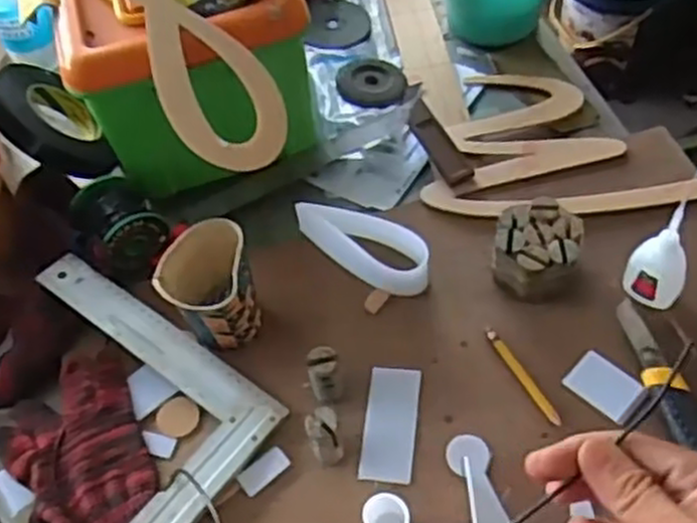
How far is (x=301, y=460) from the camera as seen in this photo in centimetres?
59.9

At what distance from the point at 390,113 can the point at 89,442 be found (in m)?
0.414

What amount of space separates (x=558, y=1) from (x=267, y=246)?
107.3 cm

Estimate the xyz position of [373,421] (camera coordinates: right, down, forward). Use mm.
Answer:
(20, 125, 610)

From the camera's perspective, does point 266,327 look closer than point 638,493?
No

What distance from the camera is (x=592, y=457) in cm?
36.8

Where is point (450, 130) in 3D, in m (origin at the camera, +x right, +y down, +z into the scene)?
(0.102, -0.132, 0.776)

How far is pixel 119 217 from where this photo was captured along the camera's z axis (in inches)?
27.84

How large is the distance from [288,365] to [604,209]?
31.4 cm

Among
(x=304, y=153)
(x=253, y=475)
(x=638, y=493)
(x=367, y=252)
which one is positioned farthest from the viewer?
(x=304, y=153)

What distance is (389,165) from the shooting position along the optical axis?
0.767 metres

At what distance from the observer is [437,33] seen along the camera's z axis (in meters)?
0.873

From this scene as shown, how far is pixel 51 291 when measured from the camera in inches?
26.69

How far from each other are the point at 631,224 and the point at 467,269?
0.509 ft

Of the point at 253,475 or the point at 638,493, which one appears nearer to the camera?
the point at 638,493

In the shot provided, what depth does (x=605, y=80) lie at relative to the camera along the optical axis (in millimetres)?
1553

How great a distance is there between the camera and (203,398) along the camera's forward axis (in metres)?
0.625

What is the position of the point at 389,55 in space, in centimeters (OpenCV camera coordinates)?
(4.6, -23.0, 86.5)

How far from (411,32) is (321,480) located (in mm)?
524

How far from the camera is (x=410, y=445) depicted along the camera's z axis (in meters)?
0.596

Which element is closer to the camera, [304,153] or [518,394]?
[518,394]

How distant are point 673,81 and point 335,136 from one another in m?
1.071

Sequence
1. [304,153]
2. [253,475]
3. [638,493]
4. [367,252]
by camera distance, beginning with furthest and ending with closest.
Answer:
[304,153] → [367,252] → [253,475] → [638,493]
